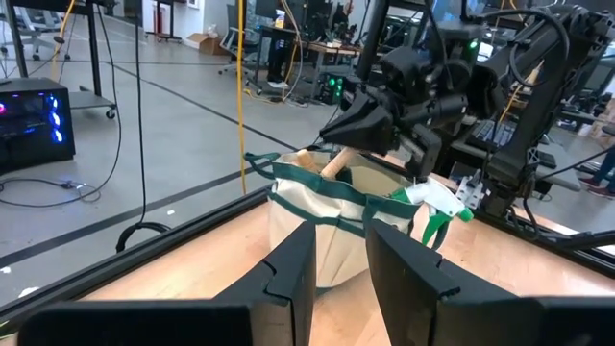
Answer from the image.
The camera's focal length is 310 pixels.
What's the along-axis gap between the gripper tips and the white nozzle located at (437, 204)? 23.1 centimeters
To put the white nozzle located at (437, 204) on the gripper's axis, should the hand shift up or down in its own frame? down
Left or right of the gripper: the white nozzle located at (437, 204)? right
